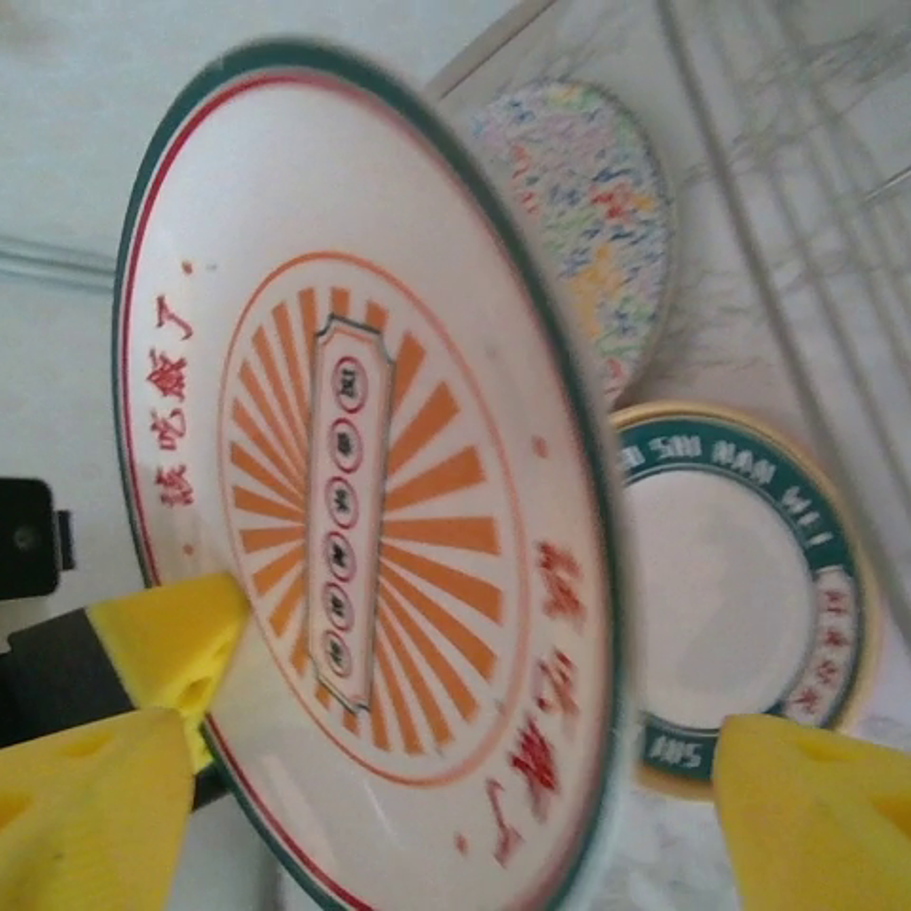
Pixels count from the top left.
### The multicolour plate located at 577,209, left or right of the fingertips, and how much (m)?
right by 0.074 m

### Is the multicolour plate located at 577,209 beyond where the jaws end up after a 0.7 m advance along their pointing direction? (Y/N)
N

